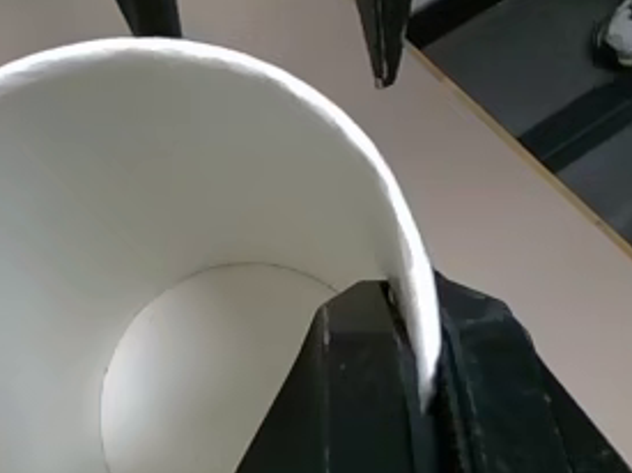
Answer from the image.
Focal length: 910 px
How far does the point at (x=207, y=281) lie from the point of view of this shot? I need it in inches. 5.6 inches
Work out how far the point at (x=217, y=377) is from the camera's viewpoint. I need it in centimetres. 14.1 centimetres
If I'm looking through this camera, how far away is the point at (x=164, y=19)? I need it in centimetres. 16.4 centimetres
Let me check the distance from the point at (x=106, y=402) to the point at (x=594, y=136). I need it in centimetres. 99.7 centimetres
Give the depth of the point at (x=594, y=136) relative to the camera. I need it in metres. 1.060 metres
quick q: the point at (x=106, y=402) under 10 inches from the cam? yep
